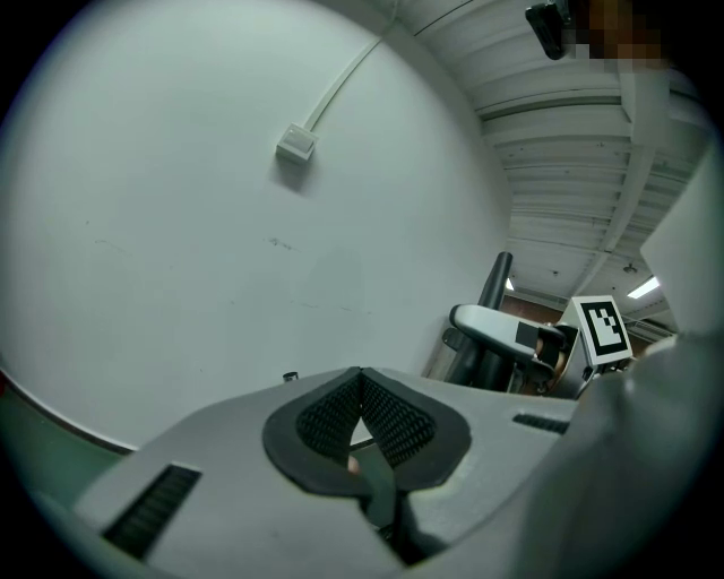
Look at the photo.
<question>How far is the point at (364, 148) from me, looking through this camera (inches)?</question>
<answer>19.3 inches</answer>
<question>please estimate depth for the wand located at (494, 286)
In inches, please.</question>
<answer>6.6 inches</answer>
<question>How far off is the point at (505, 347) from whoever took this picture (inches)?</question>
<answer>4.6 inches</answer>
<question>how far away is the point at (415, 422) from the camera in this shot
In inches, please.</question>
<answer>2.5 inches</answer>
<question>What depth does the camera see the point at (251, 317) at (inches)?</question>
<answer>16.8 inches</answer>
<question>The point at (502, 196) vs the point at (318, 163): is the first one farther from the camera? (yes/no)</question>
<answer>yes</answer>
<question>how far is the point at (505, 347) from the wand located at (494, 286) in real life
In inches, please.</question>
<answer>3.2 inches</answer>
